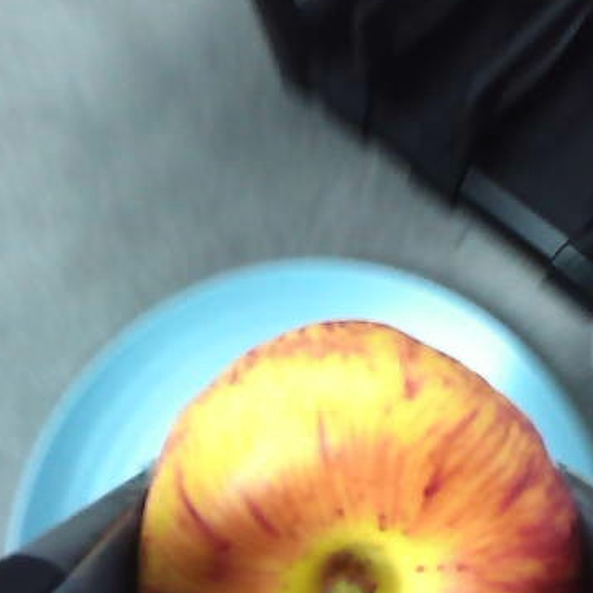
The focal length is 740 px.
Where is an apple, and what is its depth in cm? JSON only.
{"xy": [357, 513], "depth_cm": 9.8}
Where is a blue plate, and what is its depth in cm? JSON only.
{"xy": [105, 431], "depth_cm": 27.1}
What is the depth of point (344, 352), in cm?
10.6
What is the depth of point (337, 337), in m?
0.11
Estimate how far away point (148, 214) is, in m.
0.32
